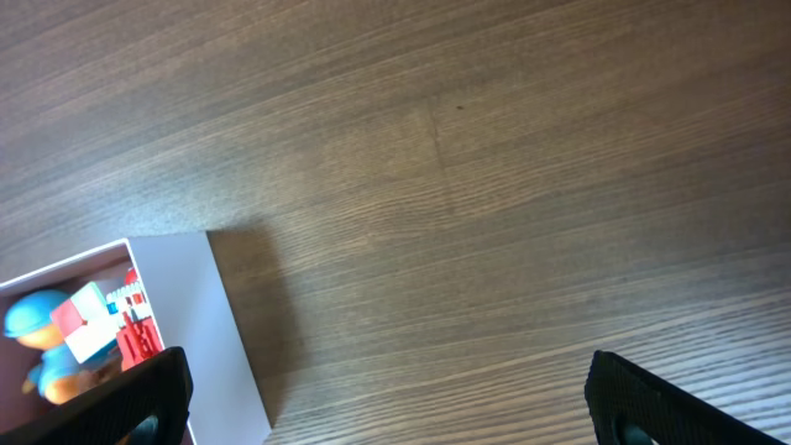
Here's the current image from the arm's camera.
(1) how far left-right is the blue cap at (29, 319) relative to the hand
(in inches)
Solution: left: 11.9
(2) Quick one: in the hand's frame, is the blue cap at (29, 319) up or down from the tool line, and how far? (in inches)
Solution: down: 5.5
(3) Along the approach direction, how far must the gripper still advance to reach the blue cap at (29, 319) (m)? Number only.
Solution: 0.192
